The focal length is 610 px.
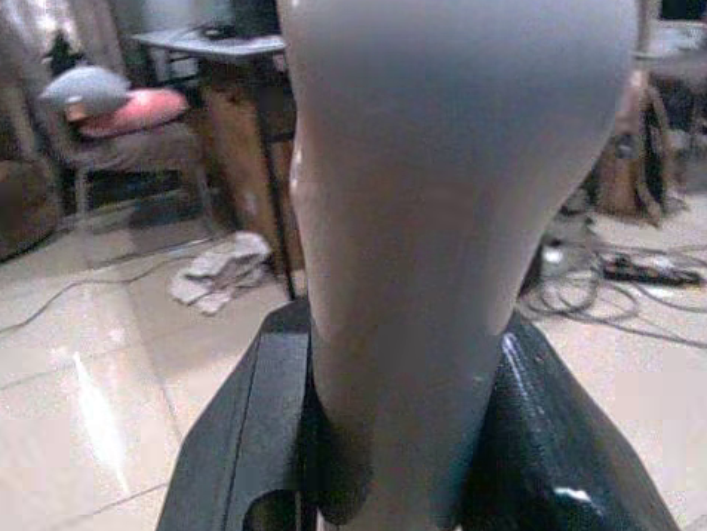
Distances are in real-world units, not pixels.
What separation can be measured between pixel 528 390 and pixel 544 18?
40mm

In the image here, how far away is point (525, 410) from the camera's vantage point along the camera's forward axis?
0.222 ft

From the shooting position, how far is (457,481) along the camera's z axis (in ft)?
0.234

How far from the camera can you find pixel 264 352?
7.5cm

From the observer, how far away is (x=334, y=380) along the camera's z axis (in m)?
0.063

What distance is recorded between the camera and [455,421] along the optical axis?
0.064m

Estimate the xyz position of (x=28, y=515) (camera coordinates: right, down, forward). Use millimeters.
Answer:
(-573, 441, 1051)

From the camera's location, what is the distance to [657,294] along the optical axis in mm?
1446

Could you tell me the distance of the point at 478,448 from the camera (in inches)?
2.80

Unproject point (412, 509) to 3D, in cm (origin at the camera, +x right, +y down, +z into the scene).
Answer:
(0.7, 2.9, 7.2)

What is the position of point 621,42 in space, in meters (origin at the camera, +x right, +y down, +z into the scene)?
(0.027, -0.023, 0.062)

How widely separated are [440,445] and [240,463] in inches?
0.83

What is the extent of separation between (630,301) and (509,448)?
4.924ft

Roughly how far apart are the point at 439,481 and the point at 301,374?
0.065 ft

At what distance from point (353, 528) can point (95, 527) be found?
1113 millimetres

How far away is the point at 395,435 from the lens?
2.50 inches

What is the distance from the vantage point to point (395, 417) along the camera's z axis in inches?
2.43
